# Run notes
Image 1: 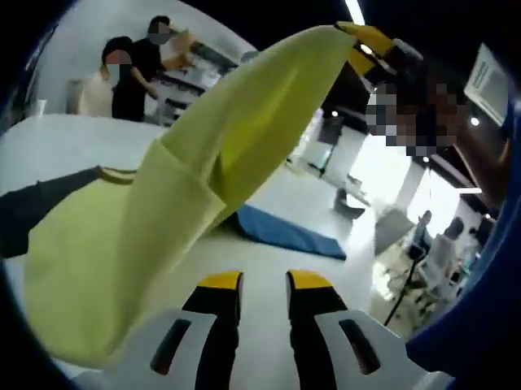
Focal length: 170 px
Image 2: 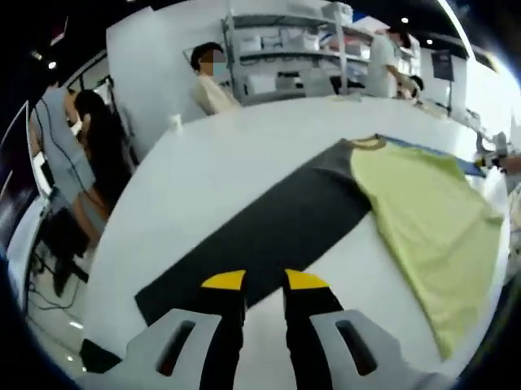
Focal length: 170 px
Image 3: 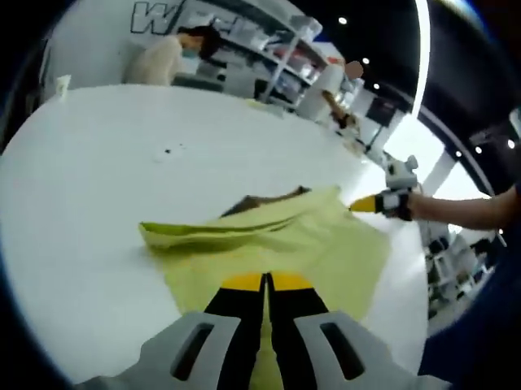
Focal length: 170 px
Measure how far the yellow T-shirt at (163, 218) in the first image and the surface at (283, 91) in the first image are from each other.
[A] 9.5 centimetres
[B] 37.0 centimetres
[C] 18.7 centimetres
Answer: [A] 9.5 centimetres
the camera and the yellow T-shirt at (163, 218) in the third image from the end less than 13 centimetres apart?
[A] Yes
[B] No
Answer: [A] Yes
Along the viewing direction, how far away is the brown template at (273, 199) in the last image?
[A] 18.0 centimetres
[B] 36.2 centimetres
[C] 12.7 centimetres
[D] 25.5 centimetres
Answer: [D] 25.5 centimetres
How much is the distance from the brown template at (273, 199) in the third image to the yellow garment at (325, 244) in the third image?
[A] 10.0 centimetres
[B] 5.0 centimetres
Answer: [A] 10.0 centimetres
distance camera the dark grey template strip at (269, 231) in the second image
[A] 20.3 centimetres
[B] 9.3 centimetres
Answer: [A] 20.3 centimetres
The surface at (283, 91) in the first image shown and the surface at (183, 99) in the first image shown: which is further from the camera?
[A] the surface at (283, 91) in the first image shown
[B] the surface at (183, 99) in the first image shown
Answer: [B] the surface at (183, 99) in the first image shown
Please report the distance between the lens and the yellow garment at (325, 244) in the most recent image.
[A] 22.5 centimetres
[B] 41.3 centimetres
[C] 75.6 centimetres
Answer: [A] 22.5 centimetres
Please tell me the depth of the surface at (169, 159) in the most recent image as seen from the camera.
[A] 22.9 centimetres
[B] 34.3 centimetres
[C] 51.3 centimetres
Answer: [A] 22.9 centimetres
